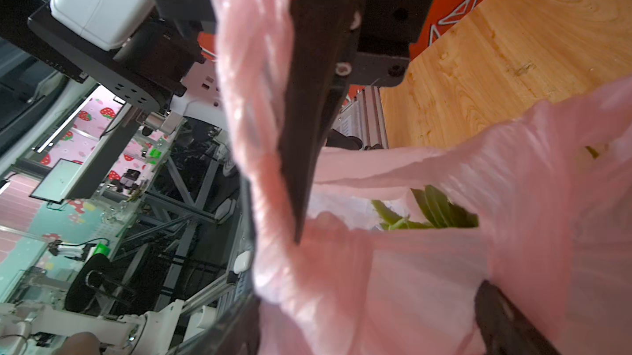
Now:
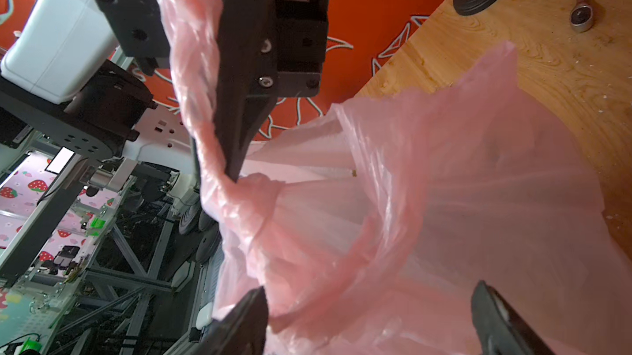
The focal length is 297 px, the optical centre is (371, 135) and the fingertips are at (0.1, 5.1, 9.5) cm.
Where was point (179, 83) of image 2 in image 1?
[231, 89]
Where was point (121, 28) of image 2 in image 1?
out of view
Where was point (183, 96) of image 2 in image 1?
[235, 111]
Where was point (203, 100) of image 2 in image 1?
[265, 115]
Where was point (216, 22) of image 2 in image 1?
out of view
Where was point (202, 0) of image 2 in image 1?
out of view
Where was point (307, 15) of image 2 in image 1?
out of view
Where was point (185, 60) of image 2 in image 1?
[241, 48]
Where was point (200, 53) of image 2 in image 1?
[264, 36]
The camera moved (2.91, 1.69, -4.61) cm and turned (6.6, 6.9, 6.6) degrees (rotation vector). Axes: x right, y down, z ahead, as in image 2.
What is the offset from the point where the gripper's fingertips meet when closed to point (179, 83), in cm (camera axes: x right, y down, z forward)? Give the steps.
In image 1: (231, 89)
Lens distortion: small
With the camera's turn undone = (231, 89) rotated by (-6.6, -6.9, -6.6) degrees = (183, 141)
Disparity in y = 141 - 83 = 58 px
Pixels from centre = 141 - 135 = 6 px
Depth = (focal length × move down - pixels from centre × move ahead) / disparity = (297 × 1.69 - 6 × (-4.61)) / 58 = (501.93 - (-27.66)) / 58 = 529.59 / 58 = 9.1 cm
Right of the camera = (x - centre x) × depth / focal length = (179 - 371) × 9.1 / 297 = -5.9 cm
Down from the camera = (y - centre y) × depth / focal length = (83 - 135) × 9.1 / 297 = -1.6 cm
From the fingertips = (right, down, depth) - fingertips = (-5.9, -1.6, 9.1) - (0.1, 5.1, 9.5) = (-6.0, -6.7, -0.4) cm
Would the fingertips close on that exact spot? no
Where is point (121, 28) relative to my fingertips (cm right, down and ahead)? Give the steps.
In image 1: out of view, so can't triangulate
Depth by eye ≈ 13.6 cm
Right of the camera ≈ -11.5 cm
Down from the camera ≈ -4.6 cm
From the fingertips = (right, down, depth) - fingertips = (-11.5, -4.6, 13.6) - (0.1, 5.1, 9.5) = (-11.6, -9.7, 4.1) cm
Would the fingertips close on that exact spot? no
